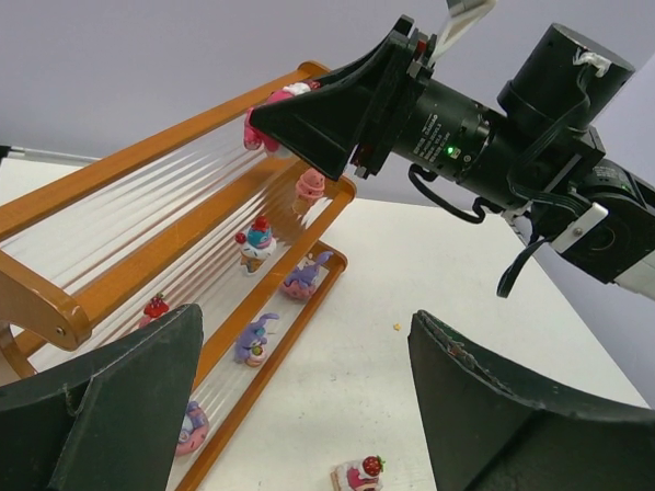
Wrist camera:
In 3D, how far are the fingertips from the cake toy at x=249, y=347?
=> 43.7 cm.
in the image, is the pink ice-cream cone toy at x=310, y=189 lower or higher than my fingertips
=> Higher.
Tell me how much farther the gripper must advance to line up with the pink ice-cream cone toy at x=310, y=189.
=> 35.2 cm.
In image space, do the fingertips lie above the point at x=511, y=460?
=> Yes.
